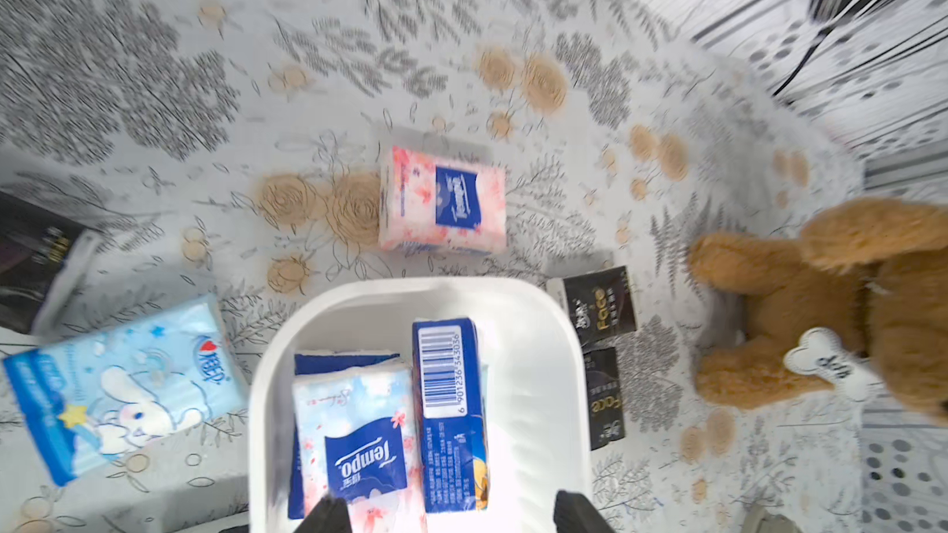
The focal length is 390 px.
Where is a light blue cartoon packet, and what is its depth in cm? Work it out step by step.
Location: (109, 390)
Edges: (109, 330), (149, 441)
Size in pixels = sqrt((149 - 109)**2 + (441 - 330)**2) = 118 px
Physical size ~ 4.6 cm
Distance from the camera = focal length * physical size / size in pixels = 390 * 4.6 / 118 = 15.2 cm
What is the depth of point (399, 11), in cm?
25.0
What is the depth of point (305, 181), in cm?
22.1
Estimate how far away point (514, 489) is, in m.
0.255
